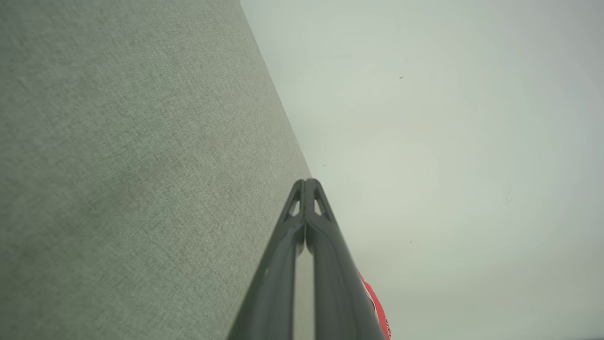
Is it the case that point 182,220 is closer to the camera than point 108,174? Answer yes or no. No
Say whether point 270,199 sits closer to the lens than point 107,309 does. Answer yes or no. No
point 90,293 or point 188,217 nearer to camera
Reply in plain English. Point 90,293 is nearer.
